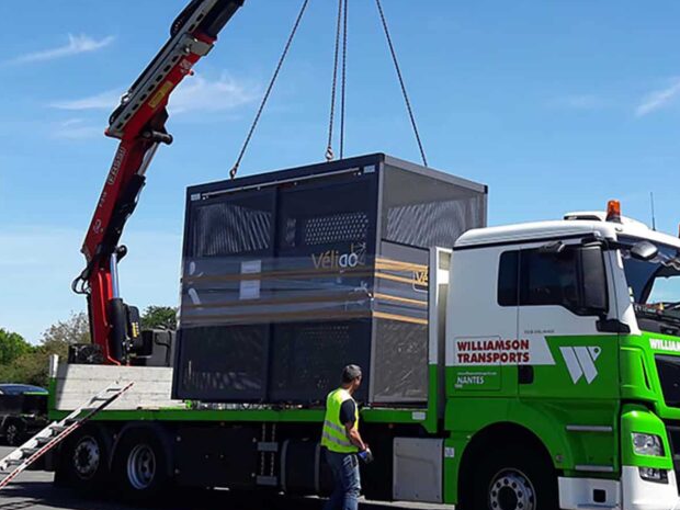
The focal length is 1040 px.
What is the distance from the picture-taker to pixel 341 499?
406 inches

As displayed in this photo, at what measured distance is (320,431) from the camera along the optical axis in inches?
448

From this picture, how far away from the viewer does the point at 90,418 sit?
13787 mm

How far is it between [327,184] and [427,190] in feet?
3.67

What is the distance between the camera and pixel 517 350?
9878 millimetres

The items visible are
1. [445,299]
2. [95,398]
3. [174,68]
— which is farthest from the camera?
[174,68]

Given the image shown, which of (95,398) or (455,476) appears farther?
(95,398)

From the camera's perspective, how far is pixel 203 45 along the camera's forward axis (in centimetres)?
1683

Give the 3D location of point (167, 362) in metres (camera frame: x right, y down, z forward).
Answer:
(-2.77, 1.72, 16.75)

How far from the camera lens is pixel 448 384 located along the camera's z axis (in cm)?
1036

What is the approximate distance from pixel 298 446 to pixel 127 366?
14.4 ft

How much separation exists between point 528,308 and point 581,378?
2.85 ft

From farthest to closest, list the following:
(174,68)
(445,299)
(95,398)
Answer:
1. (174,68)
2. (95,398)
3. (445,299)

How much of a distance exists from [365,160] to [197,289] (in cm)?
310

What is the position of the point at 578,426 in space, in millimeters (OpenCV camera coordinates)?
(2114, 1514, 9327)

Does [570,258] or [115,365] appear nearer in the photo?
[570,258]

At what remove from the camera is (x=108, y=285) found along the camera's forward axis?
1792cm

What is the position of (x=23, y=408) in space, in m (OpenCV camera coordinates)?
(-7.49, 3.63, 24.79)

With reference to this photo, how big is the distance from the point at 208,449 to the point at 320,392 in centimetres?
182

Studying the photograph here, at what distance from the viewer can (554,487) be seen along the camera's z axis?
943 cm

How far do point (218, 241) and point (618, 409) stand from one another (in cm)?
566

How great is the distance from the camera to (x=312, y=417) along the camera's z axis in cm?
1122
